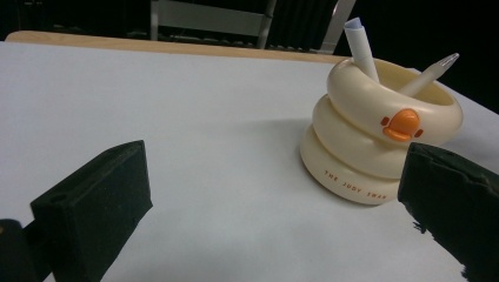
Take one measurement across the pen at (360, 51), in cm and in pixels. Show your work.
Actual size ≈ 1.3 cm
Endpoints: (352, 54), (370, 48)
Apparent size = √((370 - 352)² + (54 - 48)²) = 19 px
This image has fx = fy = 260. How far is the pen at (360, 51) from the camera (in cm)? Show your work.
Distance from the camera = focal length × actual size / apparent size = 260 × 1.3 / 19 = 17.8 cm
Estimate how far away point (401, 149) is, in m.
0.18
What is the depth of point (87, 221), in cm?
5.8
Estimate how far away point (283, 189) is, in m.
0.21
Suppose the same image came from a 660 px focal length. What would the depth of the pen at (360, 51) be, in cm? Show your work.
Distance from the camera = focal length × actual size / apparent size = 660 × 1.3 / 19 = 45.2 cm
